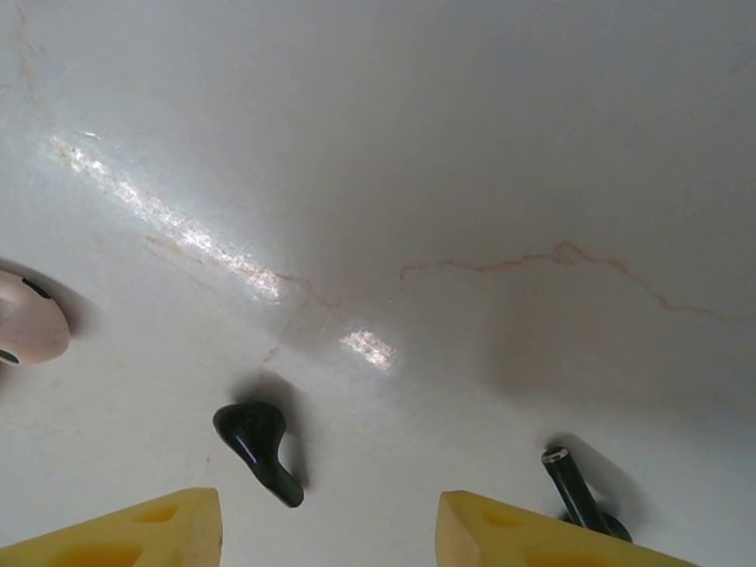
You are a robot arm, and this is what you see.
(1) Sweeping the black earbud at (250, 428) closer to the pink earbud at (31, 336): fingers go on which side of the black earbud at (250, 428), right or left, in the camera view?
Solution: right
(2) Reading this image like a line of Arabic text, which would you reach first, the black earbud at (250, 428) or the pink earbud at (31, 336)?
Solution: the black earbud
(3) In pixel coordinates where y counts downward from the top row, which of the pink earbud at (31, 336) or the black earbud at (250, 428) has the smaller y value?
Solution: the pink earbud
